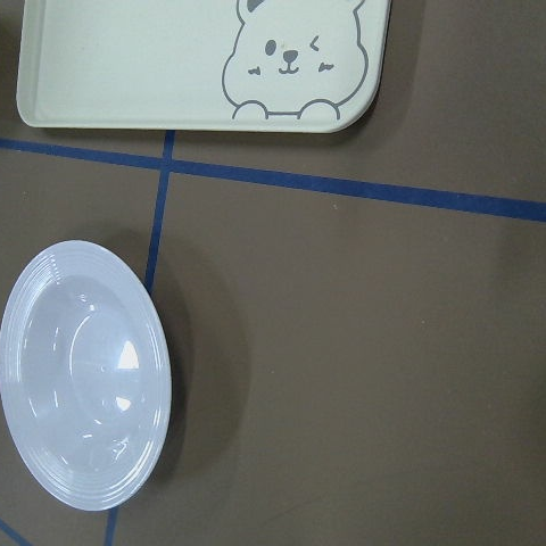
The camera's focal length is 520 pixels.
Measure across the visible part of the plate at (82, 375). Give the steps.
Actual size ≈ 22.0 cm
Edge pixels: (74, 240), (94, 511)
Apparent size = √((94 - 74)² + (511 - 240)²) = 272 px
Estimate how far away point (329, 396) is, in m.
0.347
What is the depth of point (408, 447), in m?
0.318
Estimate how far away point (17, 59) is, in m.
0.539
